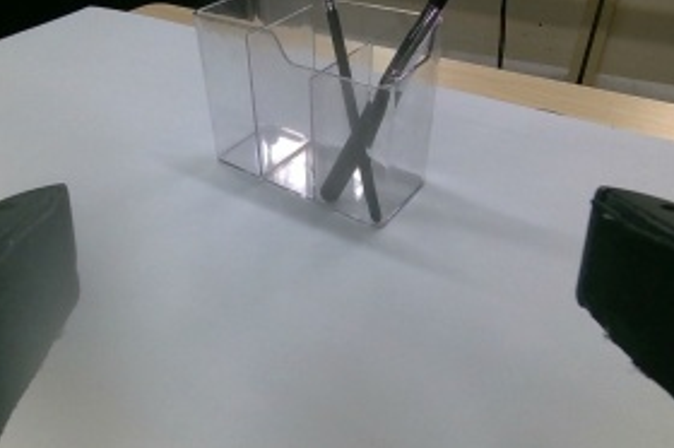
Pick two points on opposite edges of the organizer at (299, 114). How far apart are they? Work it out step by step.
Physical size ≈ 13.3 cm
Opposite edges: (205, 86), (430, 125)
Apparent size = √((430 − 205)² + (125 − 86)²) = 228 px
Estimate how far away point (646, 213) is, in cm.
7.7
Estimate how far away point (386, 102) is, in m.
0.242
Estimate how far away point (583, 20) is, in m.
1.315
